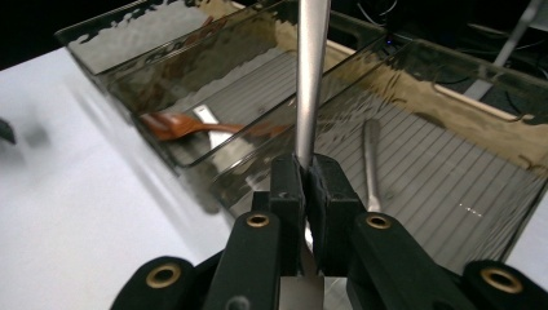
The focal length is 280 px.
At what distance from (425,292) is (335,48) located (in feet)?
1.193

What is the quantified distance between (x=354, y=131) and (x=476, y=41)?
173.3 centimetres

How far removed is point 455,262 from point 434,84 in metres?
0.179

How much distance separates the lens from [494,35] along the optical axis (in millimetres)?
1547

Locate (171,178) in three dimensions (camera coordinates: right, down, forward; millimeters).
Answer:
(-107, 25, 292)

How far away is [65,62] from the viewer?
18.56 inches

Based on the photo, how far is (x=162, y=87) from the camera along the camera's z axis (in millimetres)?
337

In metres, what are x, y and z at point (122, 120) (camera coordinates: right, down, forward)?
(-0.196, -0.044, 0.362)

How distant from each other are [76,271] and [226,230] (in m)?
0.131

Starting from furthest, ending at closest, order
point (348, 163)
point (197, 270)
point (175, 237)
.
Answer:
point (348, 163), point (175, 237), point (197, 270)

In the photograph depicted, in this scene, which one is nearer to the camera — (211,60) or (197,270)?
(197,270)

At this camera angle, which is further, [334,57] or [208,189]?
[334,57]

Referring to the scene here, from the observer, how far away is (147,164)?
0.309 metres

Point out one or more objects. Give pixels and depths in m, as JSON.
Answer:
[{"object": "brown spoon", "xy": [179, 124], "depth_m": 0.316}, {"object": "slim metal utensil", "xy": [310, 71], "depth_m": 0.084}]

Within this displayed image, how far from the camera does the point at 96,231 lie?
0.858 ft

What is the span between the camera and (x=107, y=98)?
1.169 ft

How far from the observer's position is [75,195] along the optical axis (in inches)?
11.47

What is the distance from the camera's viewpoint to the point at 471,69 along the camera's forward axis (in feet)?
0.857
